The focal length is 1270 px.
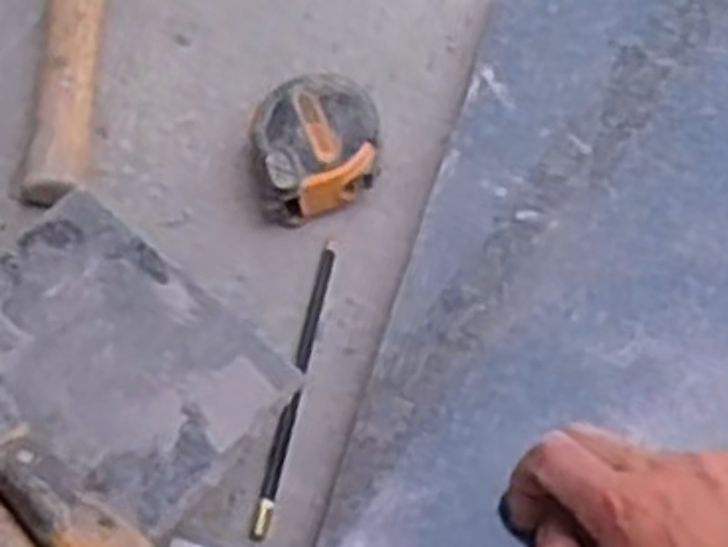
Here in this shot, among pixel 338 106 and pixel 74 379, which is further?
pixel 338 106

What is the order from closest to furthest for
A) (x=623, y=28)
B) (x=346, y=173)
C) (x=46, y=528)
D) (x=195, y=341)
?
(x=46, y=528), (x=195, y=341), (x=346, y=173), (x=623, y=28)

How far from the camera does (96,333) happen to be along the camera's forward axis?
585mm

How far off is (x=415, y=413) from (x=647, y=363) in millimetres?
122

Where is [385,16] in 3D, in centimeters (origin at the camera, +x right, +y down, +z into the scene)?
(1.3, -15.7, 77.6)

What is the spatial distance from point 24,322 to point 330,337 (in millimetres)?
164

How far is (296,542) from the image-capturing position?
62.7 cm

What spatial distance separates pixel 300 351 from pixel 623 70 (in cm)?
25.2

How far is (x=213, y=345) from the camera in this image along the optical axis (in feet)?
1.925

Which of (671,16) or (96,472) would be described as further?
(671,16)

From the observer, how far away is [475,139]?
2.317 ft

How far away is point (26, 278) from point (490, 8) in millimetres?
326

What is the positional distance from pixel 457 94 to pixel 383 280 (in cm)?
13.6

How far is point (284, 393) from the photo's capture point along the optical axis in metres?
0.581

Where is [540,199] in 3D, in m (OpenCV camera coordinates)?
(0.096, -0.041, 0.691)

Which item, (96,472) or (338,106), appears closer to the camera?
(96,472)

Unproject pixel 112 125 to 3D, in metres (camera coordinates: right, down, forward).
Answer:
(-0.143, -0.084, 0.727)

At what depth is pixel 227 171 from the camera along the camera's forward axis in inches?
28.55

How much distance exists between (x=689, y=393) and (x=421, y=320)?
5.52 inches

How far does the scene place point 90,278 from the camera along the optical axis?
597 millimetres

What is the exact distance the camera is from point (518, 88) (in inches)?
28.54

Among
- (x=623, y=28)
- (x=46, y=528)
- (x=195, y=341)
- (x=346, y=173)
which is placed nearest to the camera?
(x=46, y=528)

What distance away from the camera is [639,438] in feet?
2.073
